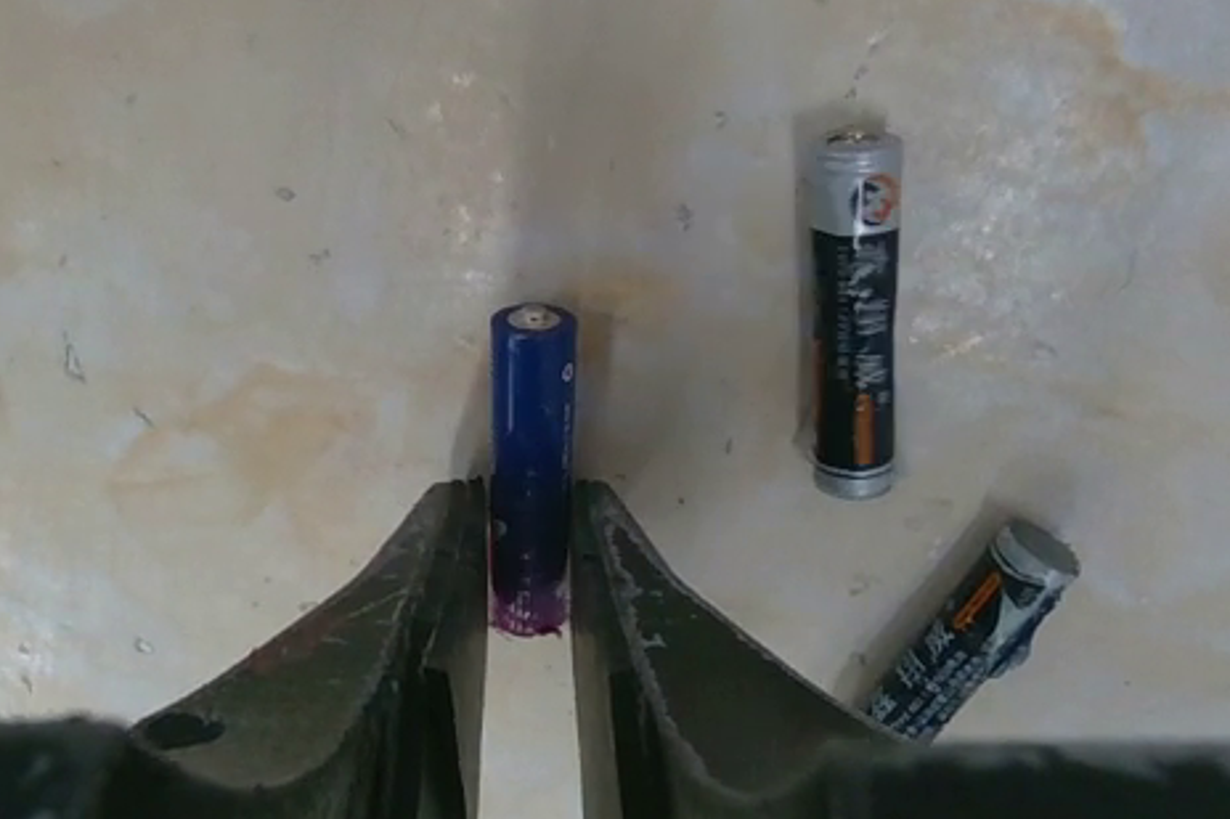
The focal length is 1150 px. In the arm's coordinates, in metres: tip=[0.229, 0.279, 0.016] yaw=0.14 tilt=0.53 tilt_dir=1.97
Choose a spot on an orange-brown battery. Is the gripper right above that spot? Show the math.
Orange-brown battery: at (974, 629)
Spot straight below the gripper: (521, 502)
Error right in the image ≈ 0.057 m
Error up in the image ≈ -0.010 m
Image right, in the arm's axes = (cos(yaw), sin(yaw)) = (cos(0.14), sin(0.14)) = (0.990, 0.140)
Image up, in the arm's axes = (-sin(yaw), cos(yaw)) = (-0.140, 0.990)
Move = error right · image right + error up · image up = 0.057 · (0.990, 0.140) + (-0.010) · (-0.140, 0.990) = (0.058, -0.002) m
New position = tip + move = (0.229, 0.279) + (0.058, -0.002) = (0.287, 0.277) m
Distance to move = √(0.058² + (-0.002)²) = 0.058 m
Lined up (within 0.02 m)? 0.058 ≥ 0.02, so no
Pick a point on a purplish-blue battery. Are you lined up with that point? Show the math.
Purplish-blue battery: at (534, 401)
Spot straight below the gripper: (521, 502)
Error right in the image ≈ 0.002 m
Error up in the image ≈ 0.017 m
Image right, in the arm's axes = (cos(yaw), sin(yaw)) = (cos(0.14), sin(0.14)) = (0.990, 0.140)
Image up, in the arm's axes = (-sin(yaw), cos(yaw)) = (-0.140, 0.990)
Move = error right · image right + error up · image up = 0.002 · (0.990, 0.140) + 0.017 · (-0.140, 0.990) = (0.000, 0.017) m
New position = tip + move = (0.229, 0.279) + (0.000, 0.017) = (0.229, 0.296) m
Distance to move = √(0.000² + 0.017²) = 0.017 m
Lined up (within 0.02 m)? 0.017 < 0.02, so yes
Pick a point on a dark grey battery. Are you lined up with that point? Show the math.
Dark grey battery: at (854, 316)
Spot straight below the gripper: (521, 502)
Error right in the image ≈ 0.039 m
Error up in the image ≈ 0.030 m
Image right, in the arm's axes = (cos(yaw), sin(yaw)) = (cos(0.14), sin(0.14)) = (0.990, 0.140)
Image up, in the arm's axes = (-sin(yaw), cos(yaw)) = (-0.140, 0.990)
Move = error right · image right + error up · image up = 0.039 · (0.990, 0.140) + 0.030 · (-0.140, 0.990) = (0.034, 0.035) m
New position = tip + move = (0.229, 0.279) + (0.034, 0.035) = (0.263, 0.314) m
Distance to move = √(0.034² + 0.035²) = 0.049 m
Lined up (within 0.02 m)? 0.049 ≥ 0.02, so no
